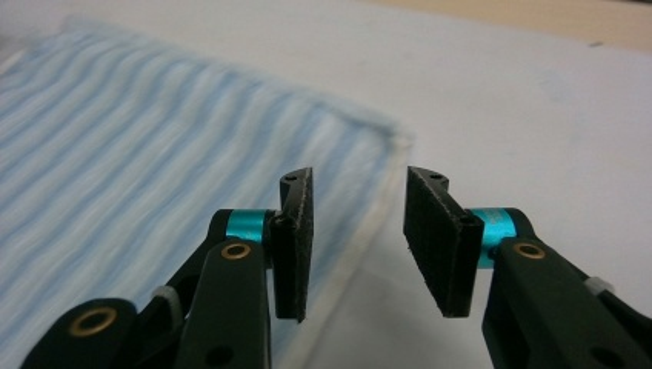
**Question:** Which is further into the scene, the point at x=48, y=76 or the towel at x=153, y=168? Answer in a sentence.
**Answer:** Measured from the camera, the farther of the point at x=48, y=76 and the towel at x=153, y=168 is the point at x=48, y=76.

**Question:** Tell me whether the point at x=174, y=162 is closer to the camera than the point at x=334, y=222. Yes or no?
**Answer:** No.

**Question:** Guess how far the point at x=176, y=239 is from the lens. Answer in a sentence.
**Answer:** The z-distance from the camera to the point at x=176, y=239 is 137 millimetres.

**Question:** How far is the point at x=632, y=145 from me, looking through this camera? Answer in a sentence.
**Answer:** From the lens, the point at x=632, y=145 is about 135 millimetres away.

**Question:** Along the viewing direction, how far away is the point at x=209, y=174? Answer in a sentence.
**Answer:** Measured from the camera, the point at x=209, y=174 is 152 millimetres away.

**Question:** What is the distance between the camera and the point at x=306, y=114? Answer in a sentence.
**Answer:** The point at x=306, y=114 has a depth from the camera of 164 millimetres.

